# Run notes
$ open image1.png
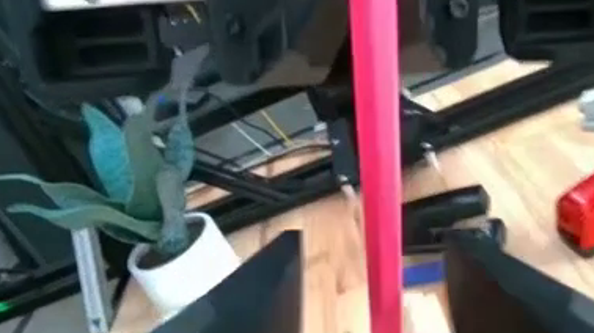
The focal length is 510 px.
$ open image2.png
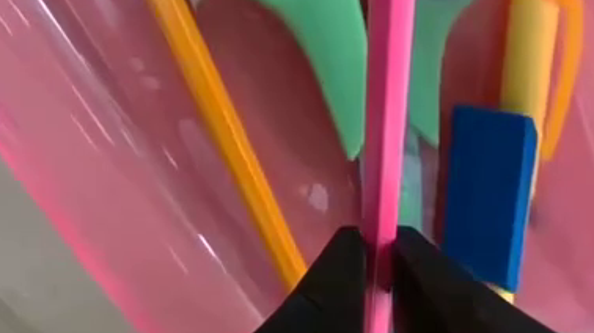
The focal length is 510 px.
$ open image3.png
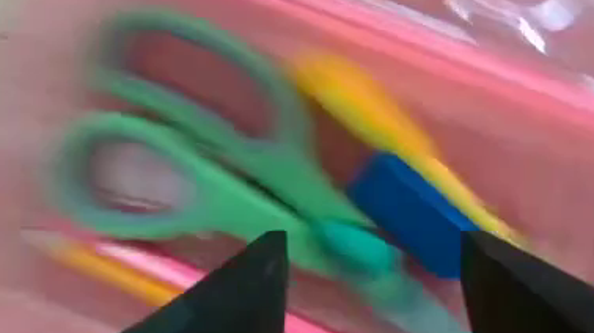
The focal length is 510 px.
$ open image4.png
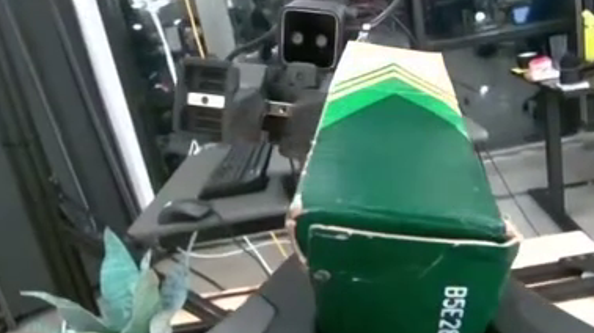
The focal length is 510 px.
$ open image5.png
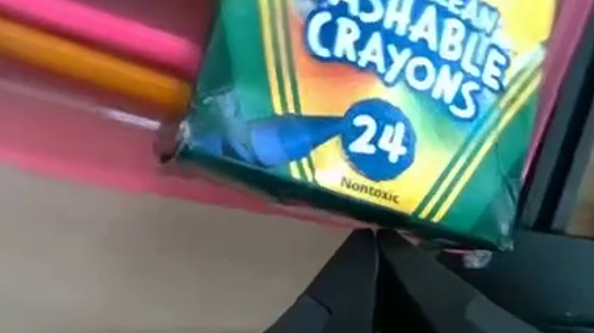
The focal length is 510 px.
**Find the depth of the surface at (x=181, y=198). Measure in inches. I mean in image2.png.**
The camera is 5 in from the surface at (x=181, y=198).

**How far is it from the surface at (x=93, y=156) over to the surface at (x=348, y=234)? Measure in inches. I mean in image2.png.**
Approximately 3 in.

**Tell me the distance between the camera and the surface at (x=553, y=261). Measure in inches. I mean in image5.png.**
The surface at (x=553, y=261) sits about 6 in away.

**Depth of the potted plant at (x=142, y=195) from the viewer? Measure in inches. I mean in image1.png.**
Maybe 19 in.

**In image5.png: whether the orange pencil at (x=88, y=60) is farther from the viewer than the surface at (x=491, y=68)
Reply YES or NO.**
YES

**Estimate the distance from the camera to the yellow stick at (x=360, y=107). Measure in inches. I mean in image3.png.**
The yellow stick at (x=360, y=107) sits about 6 in away.

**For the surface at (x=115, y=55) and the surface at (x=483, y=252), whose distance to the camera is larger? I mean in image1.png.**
The surface at (x=115, y=55) is the farther one.

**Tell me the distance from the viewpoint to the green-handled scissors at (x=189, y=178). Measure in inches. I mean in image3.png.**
It's 7 in away.

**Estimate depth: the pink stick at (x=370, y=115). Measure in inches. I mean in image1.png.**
3 in from the camera.

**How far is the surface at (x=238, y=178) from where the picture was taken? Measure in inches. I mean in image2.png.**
That's 5 in.

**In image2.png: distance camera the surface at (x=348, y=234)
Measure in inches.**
The depth is 4 in.

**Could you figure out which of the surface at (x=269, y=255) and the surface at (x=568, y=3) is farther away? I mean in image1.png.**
The surface at (x=568, y=3) is deeper.

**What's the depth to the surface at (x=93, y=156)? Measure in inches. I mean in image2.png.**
It's roughly 5 in from the lens.

